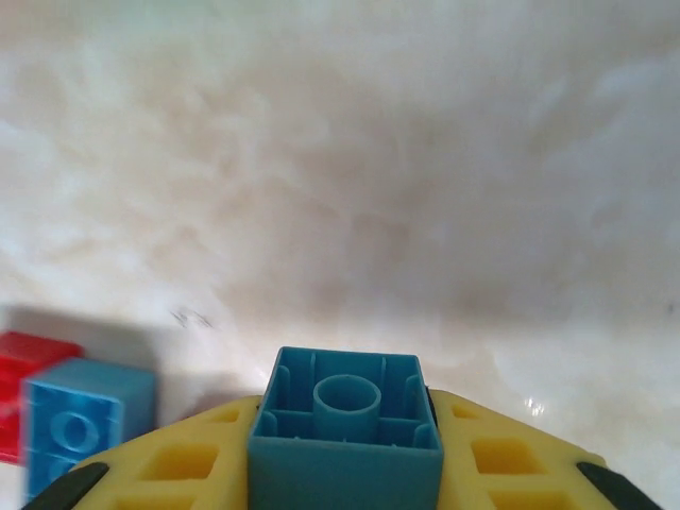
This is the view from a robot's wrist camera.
From the camera, how far is the blue brick at (345, 446) (cm)?
approx. 6.7 centimetres
Please verify whether the lens is less than 20 centimetres from the spot at (194, 251).
yes
Distance from the spot at (218, 99) to the blue brick at (345, 446) (cm)?
approx. 11.1 centimetres
